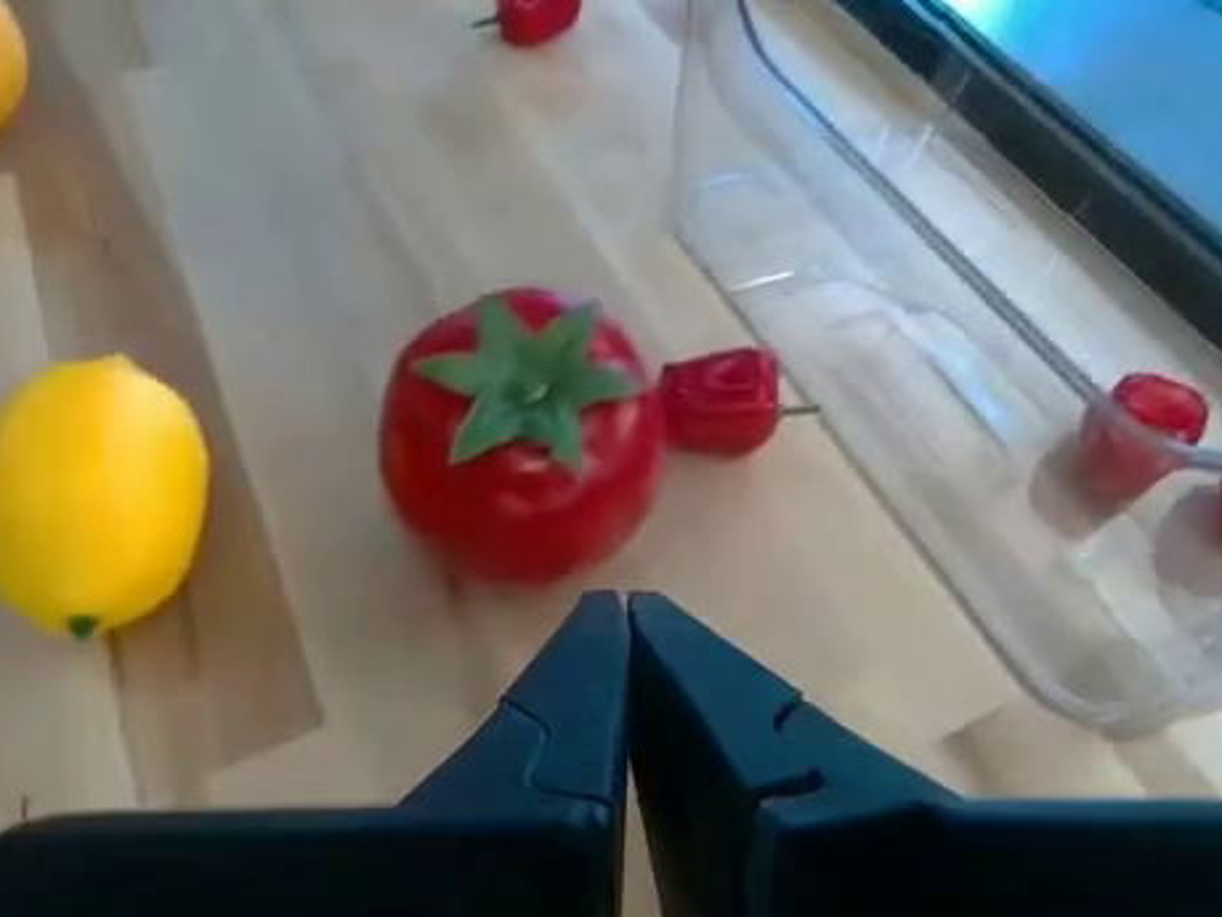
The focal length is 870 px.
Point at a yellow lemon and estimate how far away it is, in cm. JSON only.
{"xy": [88, 493], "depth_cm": 18.4}
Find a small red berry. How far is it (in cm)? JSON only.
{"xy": [721, 400], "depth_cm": 24.3}
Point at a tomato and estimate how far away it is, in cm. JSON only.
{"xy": [519, 434], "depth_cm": 18.2}
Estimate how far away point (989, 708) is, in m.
0.22
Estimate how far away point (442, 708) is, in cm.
20.9
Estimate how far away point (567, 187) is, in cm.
31.9
